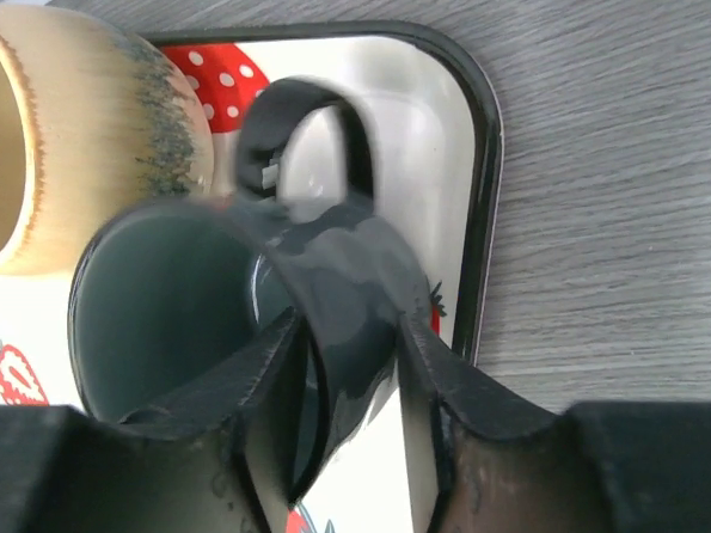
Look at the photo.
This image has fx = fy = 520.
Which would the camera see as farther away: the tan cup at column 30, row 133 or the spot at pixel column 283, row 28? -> the spot at pixel column 283, row 28
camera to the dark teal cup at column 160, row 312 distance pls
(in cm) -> approximately 17.5 cm
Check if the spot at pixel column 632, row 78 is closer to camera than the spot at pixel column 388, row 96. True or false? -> true
